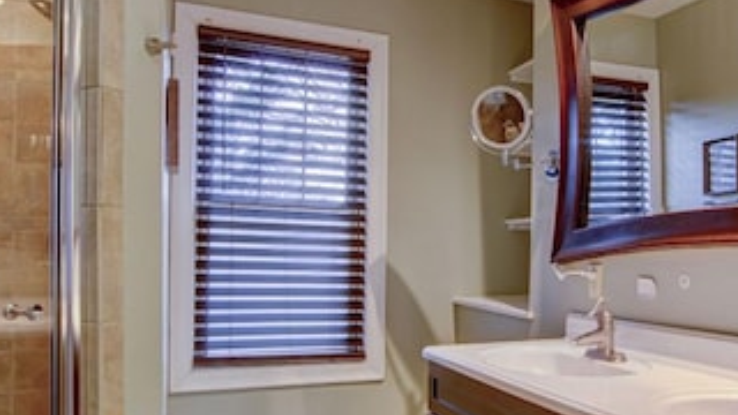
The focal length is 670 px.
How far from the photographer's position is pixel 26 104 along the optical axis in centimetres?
272

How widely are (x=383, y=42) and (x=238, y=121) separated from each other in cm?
79

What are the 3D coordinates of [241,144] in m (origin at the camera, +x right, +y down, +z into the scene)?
(-0.55, -0.28, 3.18)

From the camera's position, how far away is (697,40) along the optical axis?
177cm

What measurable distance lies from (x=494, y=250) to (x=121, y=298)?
1.98 metres

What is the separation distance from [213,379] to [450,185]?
1.44 m

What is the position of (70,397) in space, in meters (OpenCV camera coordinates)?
(-0.78, 0.52, 1.91)

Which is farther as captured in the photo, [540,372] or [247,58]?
[247,58]

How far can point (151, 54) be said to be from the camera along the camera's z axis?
2.09 meters

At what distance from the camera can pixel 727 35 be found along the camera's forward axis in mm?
1670

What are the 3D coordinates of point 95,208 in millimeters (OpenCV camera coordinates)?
(-703, 11, 1929)

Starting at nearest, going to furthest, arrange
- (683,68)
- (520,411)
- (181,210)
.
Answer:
(520,411) < (683,68) < (181,210)

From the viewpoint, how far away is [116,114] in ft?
6.46

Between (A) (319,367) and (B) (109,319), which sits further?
(A) (319,367)

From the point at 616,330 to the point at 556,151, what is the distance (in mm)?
736

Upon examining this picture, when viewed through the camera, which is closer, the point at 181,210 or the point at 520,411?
the point at 520,411

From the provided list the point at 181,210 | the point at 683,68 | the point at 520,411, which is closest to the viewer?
the point at 520,411

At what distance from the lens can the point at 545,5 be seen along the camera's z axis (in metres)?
2.63

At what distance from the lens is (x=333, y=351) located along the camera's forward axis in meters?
3.23

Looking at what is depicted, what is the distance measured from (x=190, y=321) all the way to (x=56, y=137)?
4.20 ft

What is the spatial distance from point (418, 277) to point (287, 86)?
3.60ft

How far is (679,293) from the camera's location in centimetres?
181

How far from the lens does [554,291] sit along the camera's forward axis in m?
2.43
